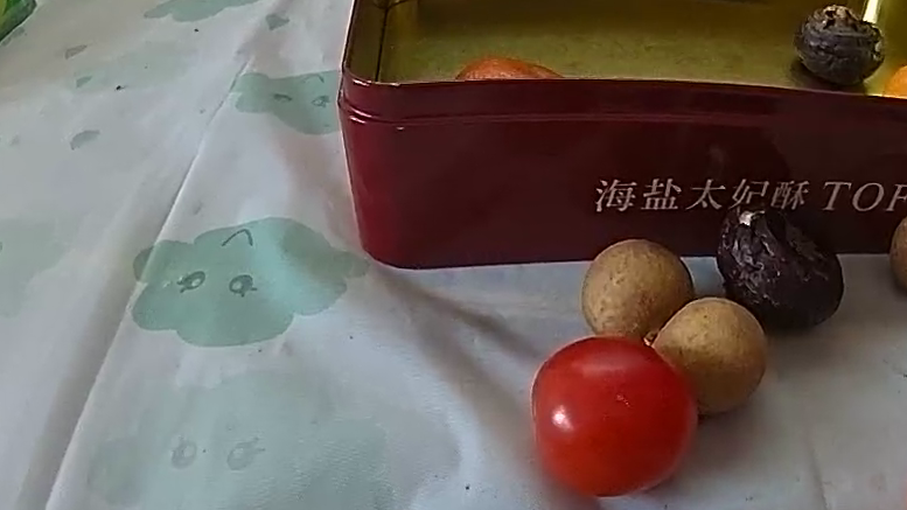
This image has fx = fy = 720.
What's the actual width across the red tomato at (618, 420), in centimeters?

3.0

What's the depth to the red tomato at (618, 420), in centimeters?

12.5

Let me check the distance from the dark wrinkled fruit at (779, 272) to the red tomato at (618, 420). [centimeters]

5.8

